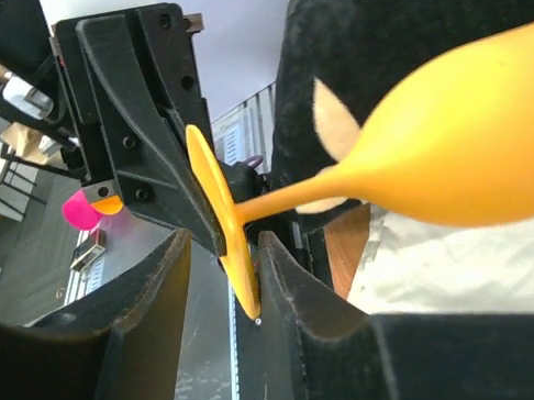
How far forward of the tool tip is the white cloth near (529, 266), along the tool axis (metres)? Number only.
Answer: 0.109
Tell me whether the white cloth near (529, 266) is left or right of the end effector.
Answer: right
